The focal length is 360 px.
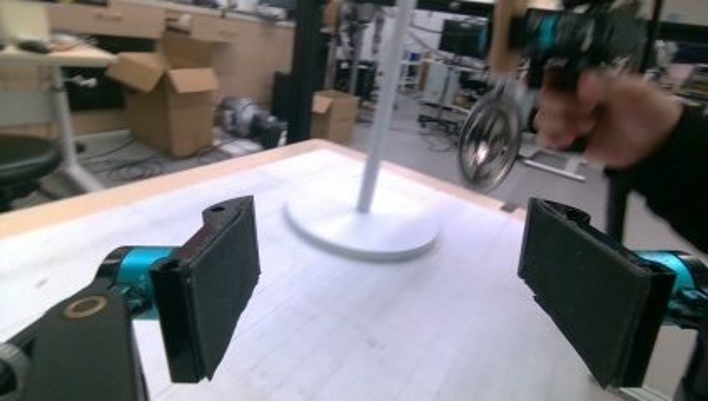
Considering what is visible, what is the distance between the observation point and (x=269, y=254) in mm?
390

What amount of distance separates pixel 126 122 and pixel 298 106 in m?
1.450

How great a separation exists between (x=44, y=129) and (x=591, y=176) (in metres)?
3.852

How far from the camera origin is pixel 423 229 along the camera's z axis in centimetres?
47.1

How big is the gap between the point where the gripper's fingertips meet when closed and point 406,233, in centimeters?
35.0

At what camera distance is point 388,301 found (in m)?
0.352

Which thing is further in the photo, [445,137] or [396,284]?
[445,137]

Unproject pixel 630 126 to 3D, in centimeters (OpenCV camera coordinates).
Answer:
(22.6, -5.9, 29.2)

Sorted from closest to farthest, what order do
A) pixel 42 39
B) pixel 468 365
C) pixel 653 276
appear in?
pixel 653 276 < pixel 468 365 < pixel 42 39

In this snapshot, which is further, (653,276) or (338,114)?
(338,114)

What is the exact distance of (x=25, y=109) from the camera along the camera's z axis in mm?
1526

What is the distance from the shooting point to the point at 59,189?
58.69 inches

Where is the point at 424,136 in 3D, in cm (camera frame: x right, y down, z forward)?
(68.0, -58.5, 340.8)

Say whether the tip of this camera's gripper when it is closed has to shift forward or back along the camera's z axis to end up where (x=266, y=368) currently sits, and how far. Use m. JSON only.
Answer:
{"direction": "forward", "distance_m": 0.150}

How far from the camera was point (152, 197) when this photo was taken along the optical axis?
1.522ft

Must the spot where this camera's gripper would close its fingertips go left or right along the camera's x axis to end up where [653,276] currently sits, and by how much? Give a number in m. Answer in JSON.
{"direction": "right", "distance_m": 0.040}

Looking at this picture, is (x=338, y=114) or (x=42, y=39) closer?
(x=42, y=39)

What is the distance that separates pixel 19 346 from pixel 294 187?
1.651 ft

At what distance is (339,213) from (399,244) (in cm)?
9.5

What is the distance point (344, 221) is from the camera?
0.458 meters

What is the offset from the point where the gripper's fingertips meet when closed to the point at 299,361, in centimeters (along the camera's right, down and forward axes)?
(-5.1, 11.7, 16.0)

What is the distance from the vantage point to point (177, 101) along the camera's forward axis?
1.943 m

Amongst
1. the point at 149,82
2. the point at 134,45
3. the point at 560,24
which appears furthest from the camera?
the point at 134,45

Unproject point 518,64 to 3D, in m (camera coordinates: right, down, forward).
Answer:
(0.112, -0.091, 0.244)

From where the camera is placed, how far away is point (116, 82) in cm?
214.2

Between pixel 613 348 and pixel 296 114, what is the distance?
4.843 feet

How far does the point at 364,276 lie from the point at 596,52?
0.905 ft
